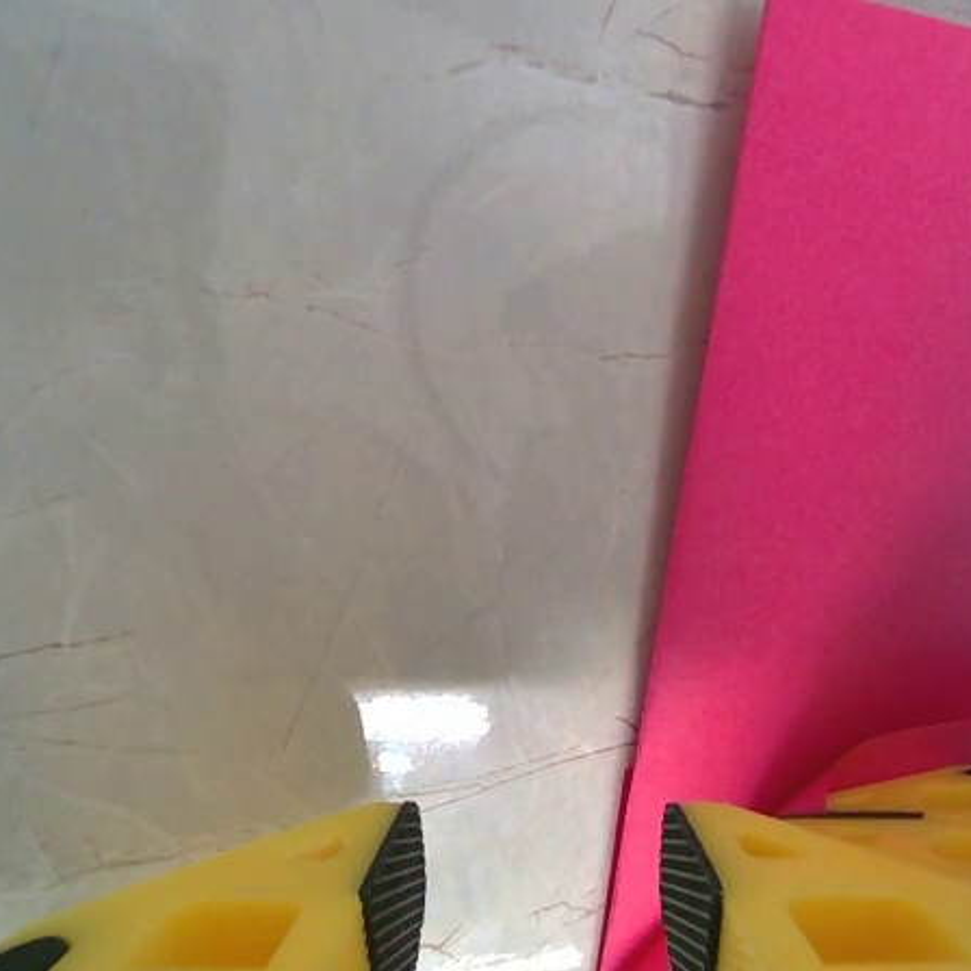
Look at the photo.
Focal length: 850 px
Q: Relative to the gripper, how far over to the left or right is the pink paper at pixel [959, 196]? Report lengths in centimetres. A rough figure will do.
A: Right 5 centimetres
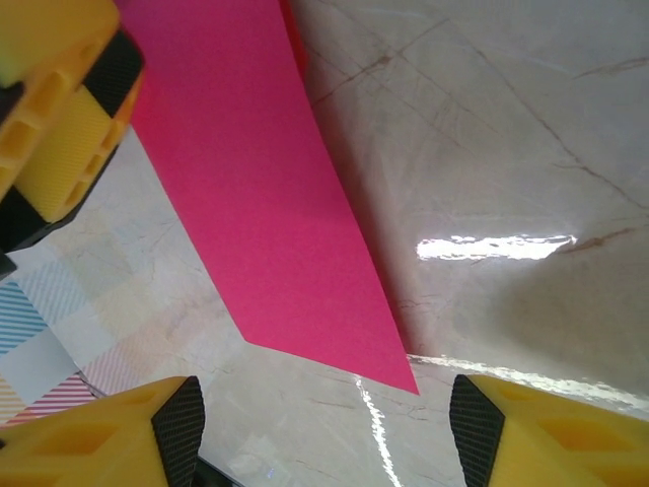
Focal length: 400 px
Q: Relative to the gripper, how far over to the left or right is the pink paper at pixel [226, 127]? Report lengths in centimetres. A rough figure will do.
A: Left 3 centimetres
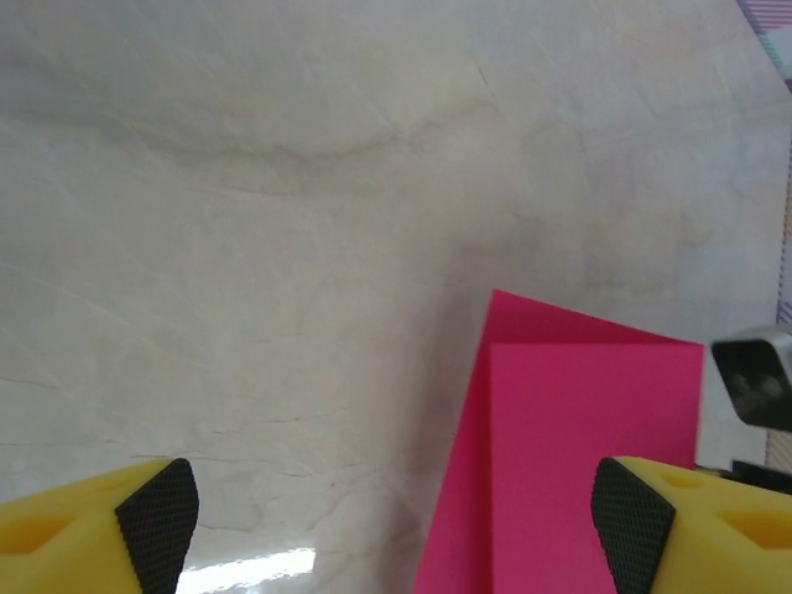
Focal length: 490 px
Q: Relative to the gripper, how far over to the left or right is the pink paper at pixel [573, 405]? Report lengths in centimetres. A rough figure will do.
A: Right 7 centimetres
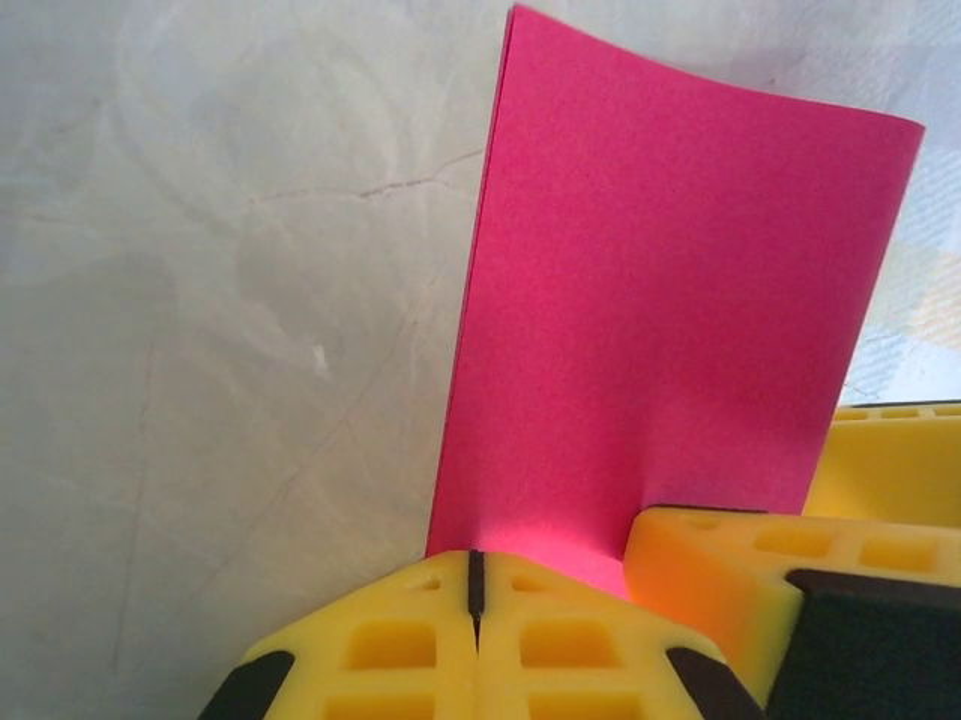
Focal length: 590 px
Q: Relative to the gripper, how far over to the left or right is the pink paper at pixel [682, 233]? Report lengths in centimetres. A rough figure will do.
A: Right 3 centimetres
